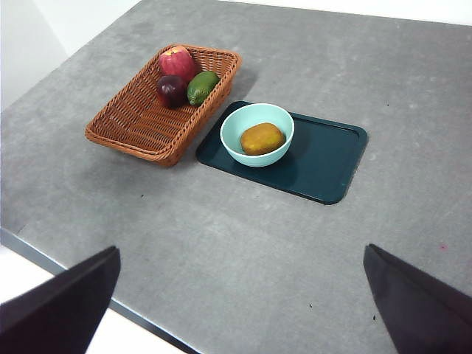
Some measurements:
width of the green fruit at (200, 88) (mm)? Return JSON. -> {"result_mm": 43}
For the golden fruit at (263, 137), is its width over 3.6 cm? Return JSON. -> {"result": true}
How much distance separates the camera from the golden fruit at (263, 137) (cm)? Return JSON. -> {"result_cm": 53.8}
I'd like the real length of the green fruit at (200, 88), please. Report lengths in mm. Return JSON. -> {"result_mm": 76}
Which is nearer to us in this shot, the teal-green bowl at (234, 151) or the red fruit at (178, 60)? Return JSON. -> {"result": "teal-green bowl"}
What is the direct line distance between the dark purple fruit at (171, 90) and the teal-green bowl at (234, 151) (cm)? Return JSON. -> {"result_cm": 18.9}
